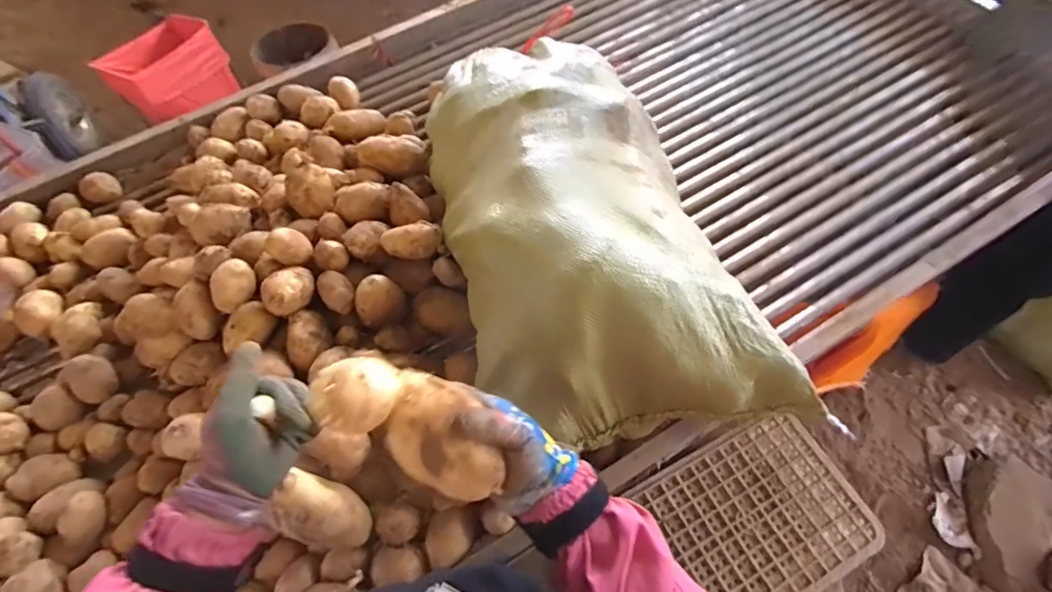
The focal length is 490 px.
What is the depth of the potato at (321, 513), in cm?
56.3
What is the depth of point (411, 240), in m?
0.685
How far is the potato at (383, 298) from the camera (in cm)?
68.6
